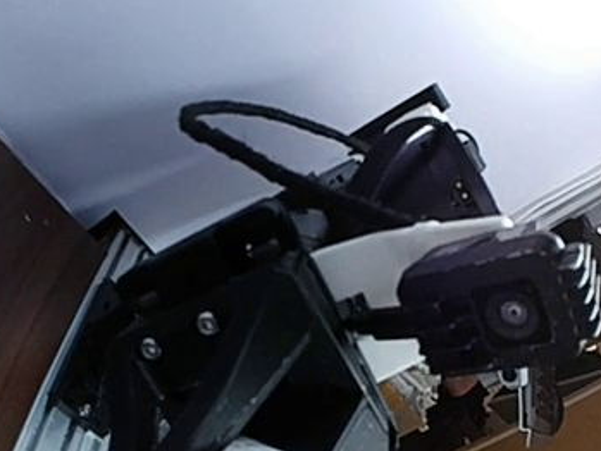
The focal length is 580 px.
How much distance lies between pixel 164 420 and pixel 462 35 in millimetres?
597

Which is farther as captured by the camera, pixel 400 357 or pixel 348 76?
pixel 348 76

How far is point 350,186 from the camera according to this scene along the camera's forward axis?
0.828ft

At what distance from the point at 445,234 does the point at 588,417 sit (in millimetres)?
2898

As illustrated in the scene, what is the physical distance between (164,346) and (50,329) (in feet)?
1.40

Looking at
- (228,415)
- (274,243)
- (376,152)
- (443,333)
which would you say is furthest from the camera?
(376,152)

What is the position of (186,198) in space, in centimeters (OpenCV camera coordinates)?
(-14.3, -3.5, 72.6)

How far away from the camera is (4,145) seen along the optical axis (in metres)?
0.62

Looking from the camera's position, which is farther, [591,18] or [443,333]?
[591,18]

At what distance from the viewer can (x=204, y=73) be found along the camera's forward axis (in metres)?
0.65

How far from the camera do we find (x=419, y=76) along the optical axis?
656 mm

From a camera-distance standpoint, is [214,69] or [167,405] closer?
[167,405]

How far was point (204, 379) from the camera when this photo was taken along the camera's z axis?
0.440 ft

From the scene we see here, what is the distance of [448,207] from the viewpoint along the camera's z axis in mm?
236

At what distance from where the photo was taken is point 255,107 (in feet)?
2.16

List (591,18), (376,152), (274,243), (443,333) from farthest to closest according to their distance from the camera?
(591,18) → (376,152) → (274,243) → (443,333)

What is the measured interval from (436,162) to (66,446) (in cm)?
41.4

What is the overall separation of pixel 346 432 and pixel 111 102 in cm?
59.9

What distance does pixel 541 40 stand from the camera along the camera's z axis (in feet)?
2.08

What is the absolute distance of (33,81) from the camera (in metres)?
0.65

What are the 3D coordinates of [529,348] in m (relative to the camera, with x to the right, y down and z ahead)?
(0.062, 0.032, 0.146)

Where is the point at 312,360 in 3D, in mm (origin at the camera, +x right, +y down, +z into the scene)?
(4, 40, 170)

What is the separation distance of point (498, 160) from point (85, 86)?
1.689 ft
